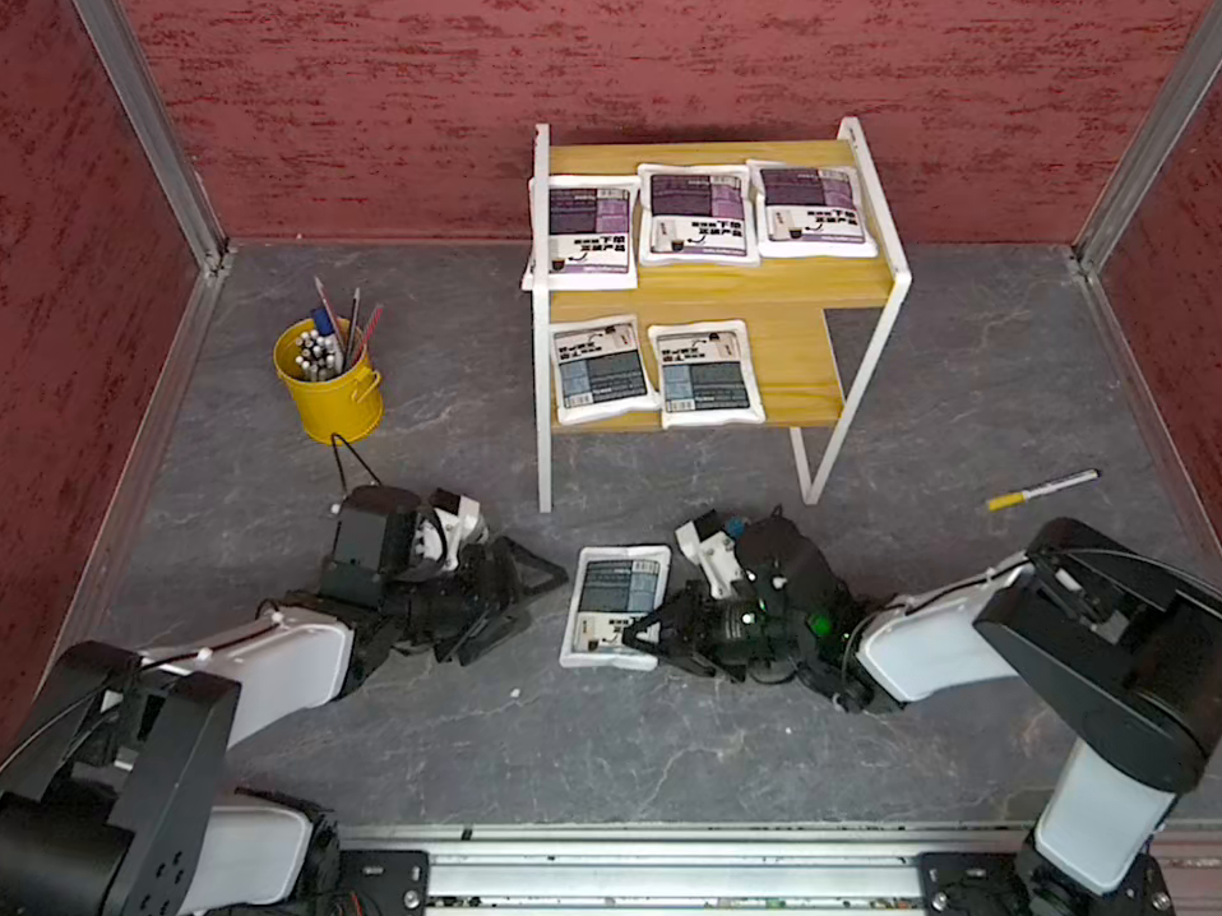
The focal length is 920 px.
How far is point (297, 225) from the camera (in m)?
1.26
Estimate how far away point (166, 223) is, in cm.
118.5
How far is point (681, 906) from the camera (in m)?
0.77
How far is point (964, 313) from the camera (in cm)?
117.4
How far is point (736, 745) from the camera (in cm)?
83.9
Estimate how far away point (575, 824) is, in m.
0.80
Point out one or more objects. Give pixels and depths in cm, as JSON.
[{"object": "purple coffee bag", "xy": [592, 217], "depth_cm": 77.0}, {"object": "pens in bucket", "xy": [332, 345], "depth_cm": 100.0}]
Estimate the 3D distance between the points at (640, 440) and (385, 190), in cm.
48.1
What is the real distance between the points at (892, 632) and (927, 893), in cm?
27.0
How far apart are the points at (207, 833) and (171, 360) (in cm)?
81.5
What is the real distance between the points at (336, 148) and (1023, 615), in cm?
94.3
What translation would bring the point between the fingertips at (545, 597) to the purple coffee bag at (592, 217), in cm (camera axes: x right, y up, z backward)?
4.7, 34.7, 10.7
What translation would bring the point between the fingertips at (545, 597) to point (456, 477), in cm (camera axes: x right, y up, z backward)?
-10.8, 9.2, -13.9
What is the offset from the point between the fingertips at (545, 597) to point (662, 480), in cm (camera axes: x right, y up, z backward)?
11.9, 8.9, -13.7
